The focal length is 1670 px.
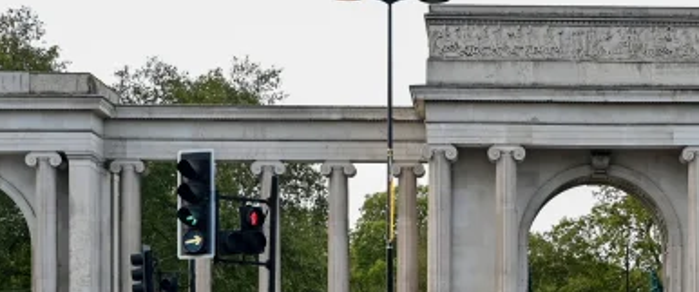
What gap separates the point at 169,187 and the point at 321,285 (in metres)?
9.21

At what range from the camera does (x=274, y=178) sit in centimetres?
3333

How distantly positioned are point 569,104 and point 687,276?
4.97 metres

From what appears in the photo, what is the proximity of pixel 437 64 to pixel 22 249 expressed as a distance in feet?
96.9

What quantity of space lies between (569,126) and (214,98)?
88.9ft

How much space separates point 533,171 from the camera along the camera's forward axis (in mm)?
40917

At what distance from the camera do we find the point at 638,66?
39.1m

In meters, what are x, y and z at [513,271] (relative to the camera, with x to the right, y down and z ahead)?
(3.83, 2.93, 39.08)

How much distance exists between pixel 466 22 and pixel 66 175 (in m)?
10.7

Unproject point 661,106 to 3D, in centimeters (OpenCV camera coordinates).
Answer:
(734, -96, 3904)

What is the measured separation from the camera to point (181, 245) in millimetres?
24342

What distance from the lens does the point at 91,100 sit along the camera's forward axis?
41.2 m

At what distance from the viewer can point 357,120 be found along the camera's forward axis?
137 ft

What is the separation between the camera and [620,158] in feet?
133

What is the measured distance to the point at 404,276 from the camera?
4216 cm

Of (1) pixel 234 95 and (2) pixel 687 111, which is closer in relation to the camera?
(2) pixel 687 111

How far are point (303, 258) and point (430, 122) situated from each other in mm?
27833

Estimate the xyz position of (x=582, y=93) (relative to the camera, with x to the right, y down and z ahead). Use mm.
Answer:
(5428, -1241, 38958)

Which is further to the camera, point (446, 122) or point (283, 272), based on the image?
point (283, 272)

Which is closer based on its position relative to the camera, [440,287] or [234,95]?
[440,287]

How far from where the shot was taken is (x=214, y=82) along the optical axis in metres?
65.9
